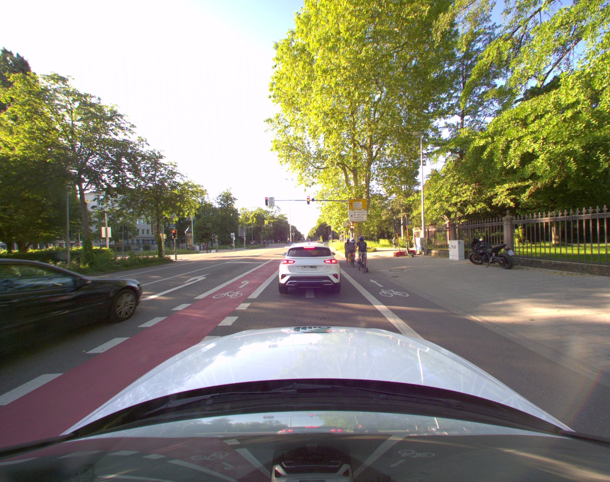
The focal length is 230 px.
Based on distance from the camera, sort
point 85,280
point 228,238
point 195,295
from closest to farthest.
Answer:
point 85,280, point 195,295, point 228,238

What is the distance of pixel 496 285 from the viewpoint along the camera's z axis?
6.46 metres

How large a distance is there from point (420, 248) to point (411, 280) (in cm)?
873

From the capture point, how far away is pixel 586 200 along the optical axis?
1914 cm

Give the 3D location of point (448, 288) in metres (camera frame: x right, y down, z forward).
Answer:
(4.14, 1.42, 6.79)

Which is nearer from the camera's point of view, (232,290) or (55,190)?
(232,290)

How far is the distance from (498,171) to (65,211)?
97.5 ft

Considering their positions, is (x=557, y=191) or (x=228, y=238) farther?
(x=228, y=238)

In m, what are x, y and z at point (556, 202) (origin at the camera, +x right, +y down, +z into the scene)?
(23.03, -3.44, 21.26)

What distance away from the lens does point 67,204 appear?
17887 mm

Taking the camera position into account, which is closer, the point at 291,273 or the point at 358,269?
the point at 291,273

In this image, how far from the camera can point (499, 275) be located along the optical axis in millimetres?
7735

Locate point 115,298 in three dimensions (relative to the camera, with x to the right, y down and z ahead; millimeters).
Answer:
(-3742, 1126, 4405)

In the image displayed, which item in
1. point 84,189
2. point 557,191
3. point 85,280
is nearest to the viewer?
point 85,280

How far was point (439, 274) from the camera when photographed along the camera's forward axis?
879 centimetres

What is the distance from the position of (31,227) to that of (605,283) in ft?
96.8

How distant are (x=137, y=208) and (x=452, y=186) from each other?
26535mm

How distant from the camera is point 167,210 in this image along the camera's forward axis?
19.5 metres

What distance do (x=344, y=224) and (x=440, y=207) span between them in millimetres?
8467

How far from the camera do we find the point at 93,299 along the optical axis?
3973mm

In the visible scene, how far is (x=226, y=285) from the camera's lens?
8058 mm

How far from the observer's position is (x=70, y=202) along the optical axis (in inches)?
729

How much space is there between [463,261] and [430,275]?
12.8ft
